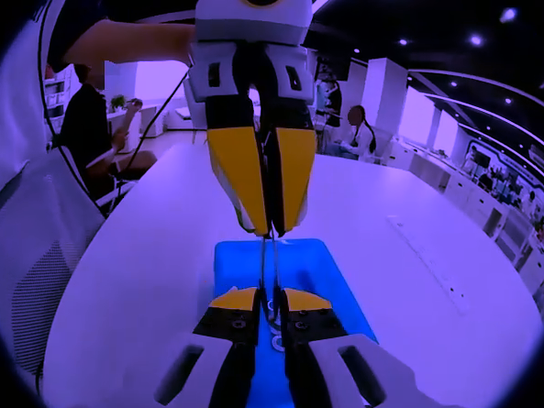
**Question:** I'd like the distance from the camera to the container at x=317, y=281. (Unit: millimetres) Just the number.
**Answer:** 209

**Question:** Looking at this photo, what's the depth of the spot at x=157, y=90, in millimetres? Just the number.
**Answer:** 3239

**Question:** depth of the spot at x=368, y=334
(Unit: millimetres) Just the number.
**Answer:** 121

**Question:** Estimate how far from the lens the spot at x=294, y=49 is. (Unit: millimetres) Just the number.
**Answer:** 106

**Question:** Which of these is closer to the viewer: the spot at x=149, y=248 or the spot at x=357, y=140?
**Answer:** spot at x=149, y=248

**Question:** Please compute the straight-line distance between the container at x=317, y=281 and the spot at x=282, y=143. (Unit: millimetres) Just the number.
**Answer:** 178

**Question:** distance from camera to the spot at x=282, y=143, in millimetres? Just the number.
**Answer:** 84

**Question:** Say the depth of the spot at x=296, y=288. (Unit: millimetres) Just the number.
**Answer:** 214

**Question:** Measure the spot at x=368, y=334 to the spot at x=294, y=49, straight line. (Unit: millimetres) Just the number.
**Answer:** 231

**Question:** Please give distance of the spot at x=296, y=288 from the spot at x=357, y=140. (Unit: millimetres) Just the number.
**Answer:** 2237

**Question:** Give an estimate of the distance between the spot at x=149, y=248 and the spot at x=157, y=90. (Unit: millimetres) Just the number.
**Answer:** 4658

